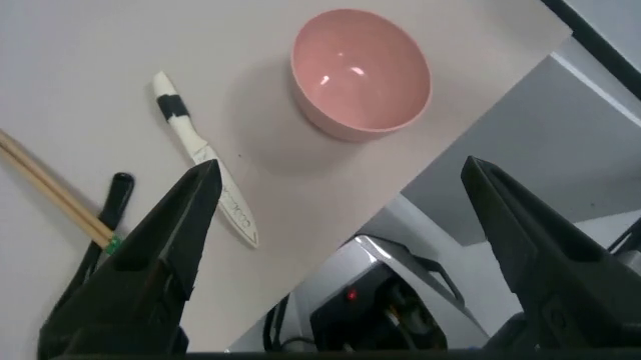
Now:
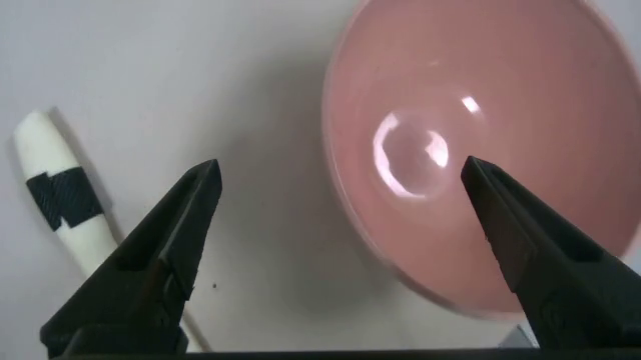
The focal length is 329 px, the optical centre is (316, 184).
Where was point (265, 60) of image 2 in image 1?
[261, 57]
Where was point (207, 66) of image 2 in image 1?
[234, 59]
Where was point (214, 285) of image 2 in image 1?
[239, 155]
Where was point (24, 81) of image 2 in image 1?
[151, 63]
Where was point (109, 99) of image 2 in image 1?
[188, 71]
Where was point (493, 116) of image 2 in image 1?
[370, 75]
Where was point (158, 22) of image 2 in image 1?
[211, 40]
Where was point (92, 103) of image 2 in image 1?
[181, 72]
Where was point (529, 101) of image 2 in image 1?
[385, 66]
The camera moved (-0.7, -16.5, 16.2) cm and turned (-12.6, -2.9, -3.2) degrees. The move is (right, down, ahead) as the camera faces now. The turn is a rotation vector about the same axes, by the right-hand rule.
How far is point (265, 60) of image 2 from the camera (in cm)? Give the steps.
Match in image 1: (261, 57)
Lens distortion: small
Without the rotation = (261, 57) rotated by (12.6, 2.9, 3.2) degrees = (283, -37)
Disparity in y = -37 - 60 = -97 px
Pixels from centre = -37 - 184 = -221 px
Depth = (focal length * move down - pixels from centre * move ahead) / disparity = (329 * (-16.5) - (-221) * 16.2) / (-97) = (-5428.5 - (-3580.2)) / (-97) = -1848.3 / (-97) = 19.1 cm
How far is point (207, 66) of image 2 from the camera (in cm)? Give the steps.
Match in image 1: (234, 59)
Lens distortion: small
Without the rotation = (234, 59) rotated by (12.6, 2.9, 3.2) degrees = (253, -35)
Disparity in y = -35 - 66 = -101 px
Pixels from centre = -35 - 184 = -219 px
Depth = (focal length * move down - pixels from centre * move ahead) / disparity = (329 * (-16.5) - (-219) * 16.2) / (-101) = (-5428.5 - (-3547.8)) / (-101) = -1880.7 / (-101) = 18.6 cm
